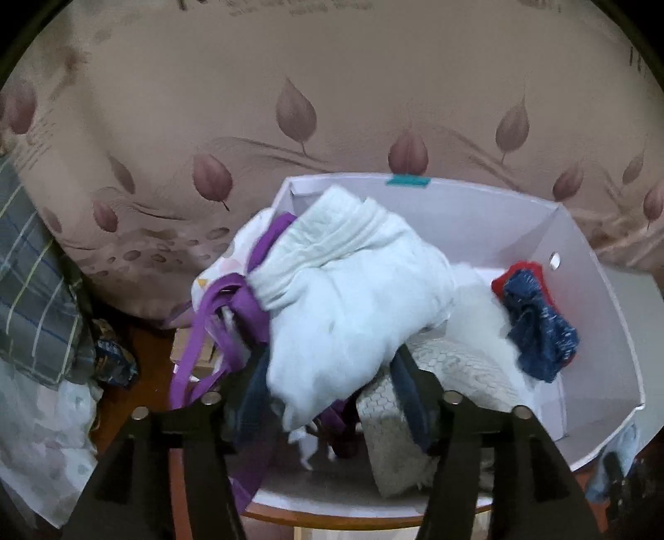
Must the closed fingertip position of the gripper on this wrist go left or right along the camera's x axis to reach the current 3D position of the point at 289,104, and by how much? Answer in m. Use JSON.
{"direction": "left", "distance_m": 0.051}

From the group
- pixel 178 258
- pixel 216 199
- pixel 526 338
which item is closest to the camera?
pixel 526 338

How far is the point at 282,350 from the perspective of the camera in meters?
0.10

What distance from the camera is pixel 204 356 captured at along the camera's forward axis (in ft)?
1.60

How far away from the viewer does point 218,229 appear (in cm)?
41.4

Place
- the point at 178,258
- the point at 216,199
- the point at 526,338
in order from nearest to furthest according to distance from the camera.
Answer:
the point at 526,338 < the point at 216,199 < the point at 178,258

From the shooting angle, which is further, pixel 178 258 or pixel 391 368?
pixel 178 258

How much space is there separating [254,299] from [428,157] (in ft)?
1.04

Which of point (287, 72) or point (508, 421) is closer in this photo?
point (508, 421)

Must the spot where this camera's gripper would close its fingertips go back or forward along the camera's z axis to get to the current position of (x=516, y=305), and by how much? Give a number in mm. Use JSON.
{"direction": "forward", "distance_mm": 28}

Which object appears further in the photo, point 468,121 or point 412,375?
point 468,121

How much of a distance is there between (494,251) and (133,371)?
3.421 ft

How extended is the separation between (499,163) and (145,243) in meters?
0.65

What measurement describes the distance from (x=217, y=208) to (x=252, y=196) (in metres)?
0.06

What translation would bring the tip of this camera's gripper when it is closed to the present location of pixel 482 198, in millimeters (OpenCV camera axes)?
(145, -115, 73)

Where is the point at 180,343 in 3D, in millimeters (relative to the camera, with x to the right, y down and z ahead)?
(-350, 141, 509)

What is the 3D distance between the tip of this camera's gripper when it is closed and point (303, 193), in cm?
15.0

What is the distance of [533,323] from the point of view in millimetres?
138

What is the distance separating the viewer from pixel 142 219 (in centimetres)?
36.8

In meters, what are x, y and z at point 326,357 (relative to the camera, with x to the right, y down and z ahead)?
(-0.002, 0.029, 0.096)

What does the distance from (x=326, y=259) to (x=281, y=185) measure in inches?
11.93

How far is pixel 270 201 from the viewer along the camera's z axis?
0.39 m

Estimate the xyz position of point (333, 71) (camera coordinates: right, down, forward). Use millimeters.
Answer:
(3, -239, 216)

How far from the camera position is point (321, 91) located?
0.24 metres

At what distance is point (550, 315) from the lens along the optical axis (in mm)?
128

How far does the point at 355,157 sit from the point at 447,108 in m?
0.15

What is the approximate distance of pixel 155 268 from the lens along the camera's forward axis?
48.0cm
